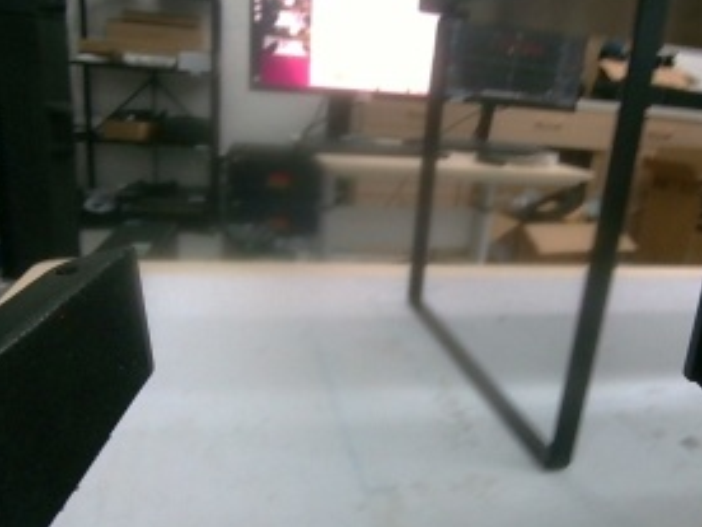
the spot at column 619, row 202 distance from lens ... 202 millimeters.
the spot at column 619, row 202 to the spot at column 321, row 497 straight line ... 161 millimeters.
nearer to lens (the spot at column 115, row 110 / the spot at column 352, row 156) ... The spot at column 352, row 156.
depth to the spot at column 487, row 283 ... 474 millimeters.
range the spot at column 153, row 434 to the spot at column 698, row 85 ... 3391 millimeters.
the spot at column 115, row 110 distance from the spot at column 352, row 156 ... 2025 millimeters.
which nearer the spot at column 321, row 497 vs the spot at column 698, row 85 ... The spot at column 321, row 497.
